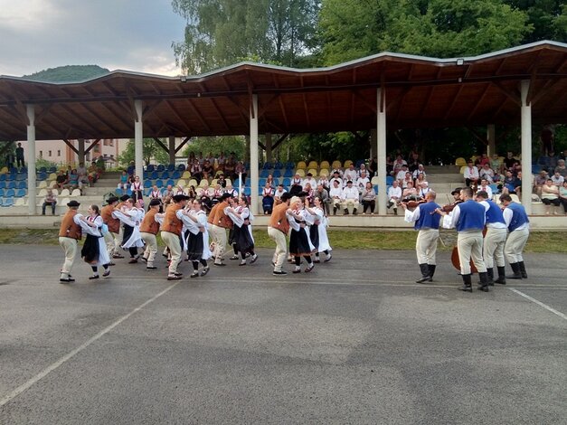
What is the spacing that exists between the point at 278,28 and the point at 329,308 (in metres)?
32.3

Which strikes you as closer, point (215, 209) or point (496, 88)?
point (215, 209)

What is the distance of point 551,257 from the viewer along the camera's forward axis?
13141 millimetres

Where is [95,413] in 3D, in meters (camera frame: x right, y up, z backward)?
(-1.59, -1.70, -4.02)

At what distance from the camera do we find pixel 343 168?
22859mm

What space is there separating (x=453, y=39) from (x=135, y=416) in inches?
985

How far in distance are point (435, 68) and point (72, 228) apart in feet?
43.9

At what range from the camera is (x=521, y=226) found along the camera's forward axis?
10.1 metres

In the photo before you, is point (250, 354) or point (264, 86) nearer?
point (250, 354)

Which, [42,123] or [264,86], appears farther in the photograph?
[42,123]

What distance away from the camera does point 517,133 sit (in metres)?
30.2

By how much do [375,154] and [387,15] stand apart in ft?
25.7

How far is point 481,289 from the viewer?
899 centimetres

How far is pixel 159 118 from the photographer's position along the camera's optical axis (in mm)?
24984

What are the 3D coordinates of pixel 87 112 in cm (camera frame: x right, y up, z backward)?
(-977, 498, -2367)

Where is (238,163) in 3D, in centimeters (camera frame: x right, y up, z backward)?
(-232, 253, -2441)

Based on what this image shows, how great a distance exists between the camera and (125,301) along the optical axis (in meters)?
8.24

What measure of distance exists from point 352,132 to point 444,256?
16.4m

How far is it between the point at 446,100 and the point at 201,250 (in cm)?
1525

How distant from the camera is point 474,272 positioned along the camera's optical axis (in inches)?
418

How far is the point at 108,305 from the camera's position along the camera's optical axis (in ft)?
26.2

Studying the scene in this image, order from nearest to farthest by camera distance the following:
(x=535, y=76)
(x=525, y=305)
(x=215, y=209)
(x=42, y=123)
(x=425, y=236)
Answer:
(x=525, y=305) → (x=425, y=236) → (x=215, y=209) → (x=535, y=76) → (x=42, y=123)

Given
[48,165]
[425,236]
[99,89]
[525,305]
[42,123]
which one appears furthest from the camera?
[48,165]
